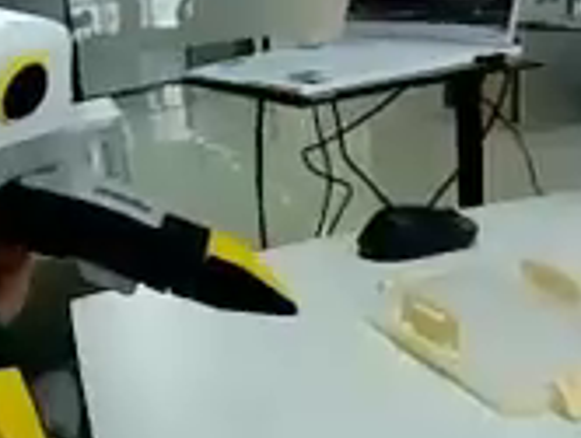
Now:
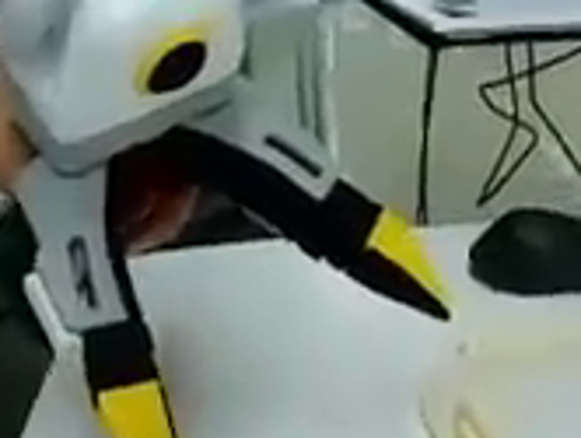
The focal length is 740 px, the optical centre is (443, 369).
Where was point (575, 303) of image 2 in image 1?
[438, 258]
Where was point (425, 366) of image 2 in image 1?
[355, 302]
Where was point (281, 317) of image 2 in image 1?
hidden
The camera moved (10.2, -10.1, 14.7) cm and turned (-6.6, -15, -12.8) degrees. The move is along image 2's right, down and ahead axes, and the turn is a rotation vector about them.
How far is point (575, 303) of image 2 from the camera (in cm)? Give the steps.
In image 1: (438, 258)
Lens distortion: small
With the camera's turn undone = (438, 258) rotated by (6.6, 15, 12.8) degrees = (674, 187)
Disparity in y = 187 - 303 = -116 px
Pixels from centre = 187 - 369 = -182 px
Depth = (focal length · move down - pixels from centre · move ahead) / disparity = (740 · (-10.1) - (-182) · 14.7) / (-116) = (-7474 - (-2675.4)) / (-116) = -4798.6 / (-116) = 41.4 cm
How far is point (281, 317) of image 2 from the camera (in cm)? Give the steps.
In image 1: hidden, so can't triangulate
Depth ≈ 39.4 cm
